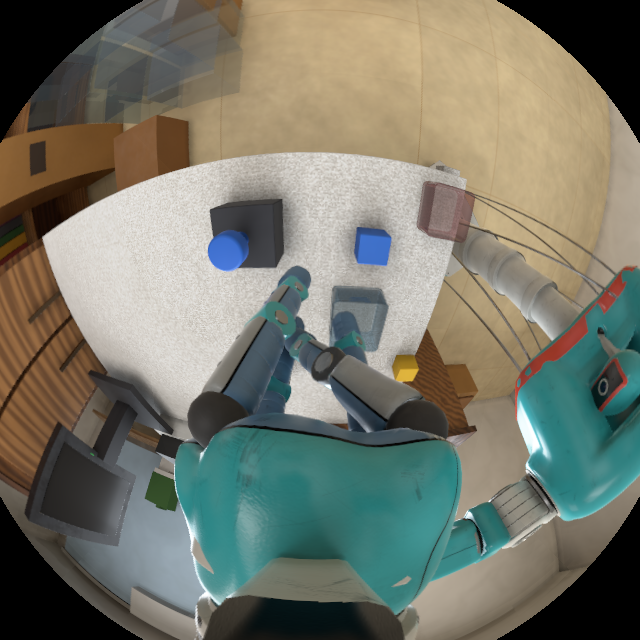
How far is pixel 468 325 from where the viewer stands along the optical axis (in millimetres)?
1435

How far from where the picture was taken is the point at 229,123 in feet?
2.374

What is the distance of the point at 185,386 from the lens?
676mm

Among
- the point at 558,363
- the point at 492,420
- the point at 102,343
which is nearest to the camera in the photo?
the point at 558,363

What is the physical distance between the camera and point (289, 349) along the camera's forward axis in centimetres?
11.4

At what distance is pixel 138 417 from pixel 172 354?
59.8cm

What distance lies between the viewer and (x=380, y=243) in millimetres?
316

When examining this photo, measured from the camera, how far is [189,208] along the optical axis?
0.324 m

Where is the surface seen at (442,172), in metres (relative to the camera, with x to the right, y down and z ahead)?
(0.208, -0.250, 0.274)

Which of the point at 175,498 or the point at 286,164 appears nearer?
the point at 286,164

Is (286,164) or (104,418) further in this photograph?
(104,418)

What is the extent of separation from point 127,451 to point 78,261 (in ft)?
7.136

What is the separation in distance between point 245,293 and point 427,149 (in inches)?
43.91

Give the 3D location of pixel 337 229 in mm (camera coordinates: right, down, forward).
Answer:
(30, -154, 353)

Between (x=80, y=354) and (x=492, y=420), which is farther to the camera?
(x=492, y=420)

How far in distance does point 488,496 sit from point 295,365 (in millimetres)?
2412

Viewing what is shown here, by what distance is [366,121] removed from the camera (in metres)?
0.728

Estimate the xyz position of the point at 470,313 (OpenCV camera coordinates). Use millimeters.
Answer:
(1114, -48, 1367)

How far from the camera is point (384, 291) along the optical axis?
0.423 m

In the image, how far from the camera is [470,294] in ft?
4.177

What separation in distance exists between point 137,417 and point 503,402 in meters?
3.622

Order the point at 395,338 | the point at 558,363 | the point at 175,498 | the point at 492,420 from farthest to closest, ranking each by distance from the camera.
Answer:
the point at 492,420, the point at 175,498, the point at 395,338, the point at 558,363

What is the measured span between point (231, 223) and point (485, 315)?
1.784m
